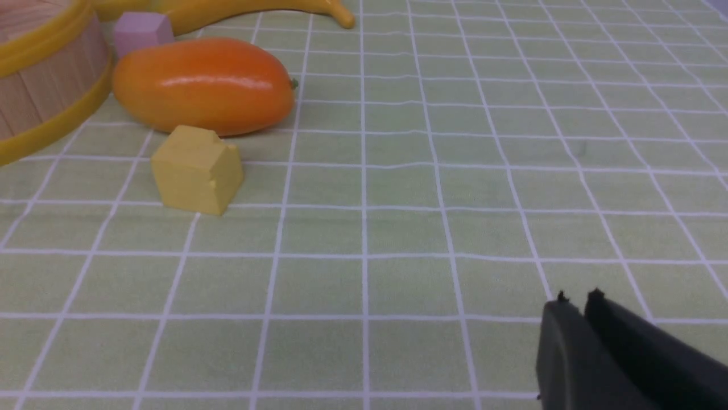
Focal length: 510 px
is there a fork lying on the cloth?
no, there isn't
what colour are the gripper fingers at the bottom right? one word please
black
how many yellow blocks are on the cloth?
just one
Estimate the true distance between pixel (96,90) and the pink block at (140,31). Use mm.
roughly 56mm
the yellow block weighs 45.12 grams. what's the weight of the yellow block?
45.12 grams
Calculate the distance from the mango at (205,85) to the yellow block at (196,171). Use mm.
roughly 73mm
